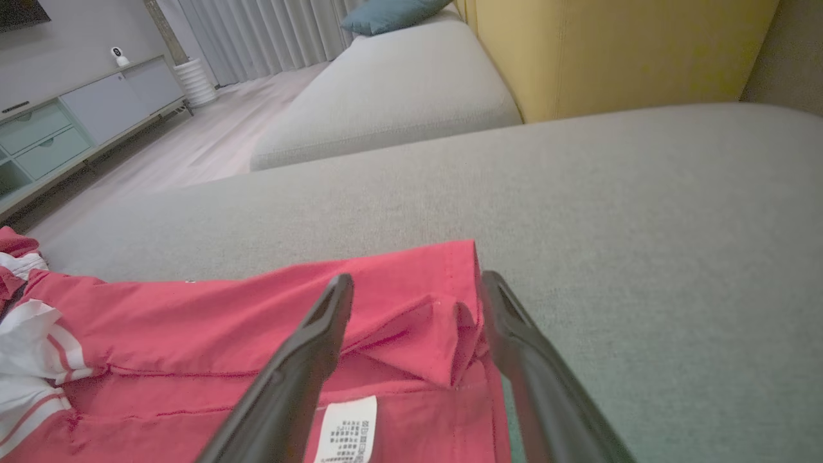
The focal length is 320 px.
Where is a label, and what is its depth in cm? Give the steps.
Position in the image: (347, 429)
Endpoints: (321, 427), (374, 431)
Size in pixels = √((374 - 321)² + (431 - 427)²) = 53 px
True size ≈ 2.5 cm
Depth = focal length × true size / size in pixels = 320 × 2.5 / 53 = 15.1 cm
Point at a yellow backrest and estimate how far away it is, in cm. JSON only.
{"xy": [593, 56], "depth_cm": 43.3}
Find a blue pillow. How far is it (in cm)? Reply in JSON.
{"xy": [381, 17], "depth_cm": 137.8}
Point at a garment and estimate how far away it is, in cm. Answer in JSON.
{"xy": [178, 338], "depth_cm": 21.4}
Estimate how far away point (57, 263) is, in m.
0.38
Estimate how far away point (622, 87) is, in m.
0.45
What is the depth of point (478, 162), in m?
0.32
